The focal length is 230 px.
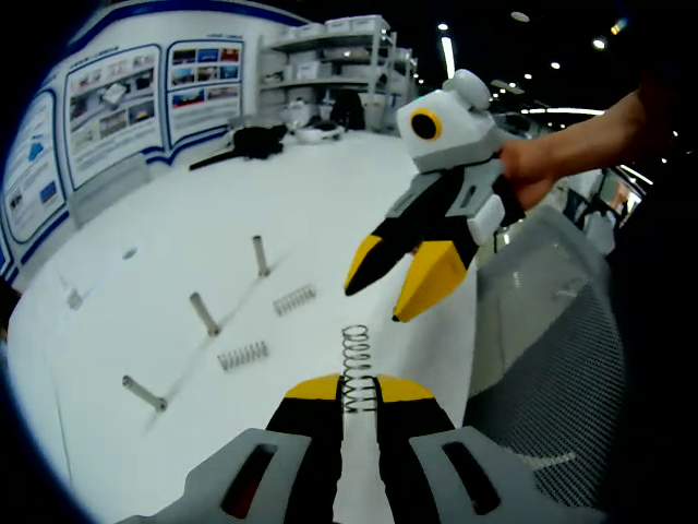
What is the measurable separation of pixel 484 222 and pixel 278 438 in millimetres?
146

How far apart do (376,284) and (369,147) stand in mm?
912

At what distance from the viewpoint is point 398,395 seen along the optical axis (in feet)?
0.273

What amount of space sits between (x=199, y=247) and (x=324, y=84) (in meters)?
2.572

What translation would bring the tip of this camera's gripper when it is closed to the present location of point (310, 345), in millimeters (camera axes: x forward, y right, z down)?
(107, -47, 21)

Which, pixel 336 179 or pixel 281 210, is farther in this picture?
pixel 336 179

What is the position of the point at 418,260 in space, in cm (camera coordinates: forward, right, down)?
(12.6, 3.7, -0.4)

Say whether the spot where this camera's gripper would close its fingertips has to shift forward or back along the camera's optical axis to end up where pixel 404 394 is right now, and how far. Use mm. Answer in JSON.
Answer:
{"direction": "back", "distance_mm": 32}

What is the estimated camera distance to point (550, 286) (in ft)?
0.648

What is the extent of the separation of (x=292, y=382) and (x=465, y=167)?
23.5 cm

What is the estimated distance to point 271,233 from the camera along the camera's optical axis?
374 mm

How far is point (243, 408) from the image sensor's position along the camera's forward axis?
0.161 m

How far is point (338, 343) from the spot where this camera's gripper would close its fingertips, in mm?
115

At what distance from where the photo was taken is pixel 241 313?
243mm

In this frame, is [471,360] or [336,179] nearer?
[471,360]

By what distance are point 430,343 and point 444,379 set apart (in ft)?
0.147

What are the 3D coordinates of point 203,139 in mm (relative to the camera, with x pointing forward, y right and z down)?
(1696, -1495, -1276)

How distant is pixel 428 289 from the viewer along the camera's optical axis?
120 millimetres

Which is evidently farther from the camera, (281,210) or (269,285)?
(281,210)

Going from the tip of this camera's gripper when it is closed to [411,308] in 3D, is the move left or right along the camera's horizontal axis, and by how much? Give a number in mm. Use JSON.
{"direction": "right", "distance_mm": 28}

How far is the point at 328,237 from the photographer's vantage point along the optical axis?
0.373 metres

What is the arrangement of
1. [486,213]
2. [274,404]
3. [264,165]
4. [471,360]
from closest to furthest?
[486,213], [274,404], [471,360], [264,165]

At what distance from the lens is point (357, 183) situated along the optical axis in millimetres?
577

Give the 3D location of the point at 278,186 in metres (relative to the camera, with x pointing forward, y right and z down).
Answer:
(0.540, -0.188, -0.204)

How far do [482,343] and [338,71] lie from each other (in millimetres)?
4421

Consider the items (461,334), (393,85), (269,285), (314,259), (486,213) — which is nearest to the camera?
(486,213)

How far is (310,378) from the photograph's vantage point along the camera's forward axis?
19.5 cm
